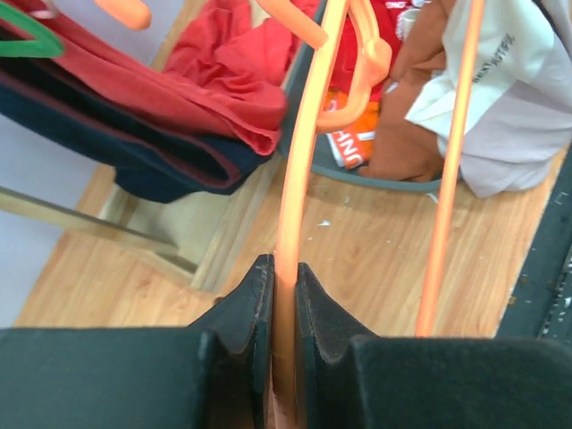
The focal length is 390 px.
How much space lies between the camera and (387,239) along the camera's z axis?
47.1cm

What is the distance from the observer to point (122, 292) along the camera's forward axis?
61.8cm

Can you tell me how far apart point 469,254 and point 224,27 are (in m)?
0.52

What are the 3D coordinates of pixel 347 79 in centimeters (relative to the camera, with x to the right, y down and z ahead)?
(7.5, -16.6, 47.3)

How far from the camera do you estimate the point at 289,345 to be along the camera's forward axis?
0.356 ft

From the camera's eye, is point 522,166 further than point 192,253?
No

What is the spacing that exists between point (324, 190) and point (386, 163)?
0.325 feet

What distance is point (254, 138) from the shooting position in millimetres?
417

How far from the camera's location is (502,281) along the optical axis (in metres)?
0.41

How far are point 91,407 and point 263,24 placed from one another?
666mm

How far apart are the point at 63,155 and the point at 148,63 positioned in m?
0.24

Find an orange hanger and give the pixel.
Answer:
(303, 134)

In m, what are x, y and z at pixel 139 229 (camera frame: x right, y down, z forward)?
(-0.242, 0.025, 0.637)

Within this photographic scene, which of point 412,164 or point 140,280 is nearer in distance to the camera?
point 412,164

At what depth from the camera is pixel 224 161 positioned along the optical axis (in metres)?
0.36

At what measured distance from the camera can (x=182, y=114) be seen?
34.2cm

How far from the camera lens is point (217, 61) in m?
0.60
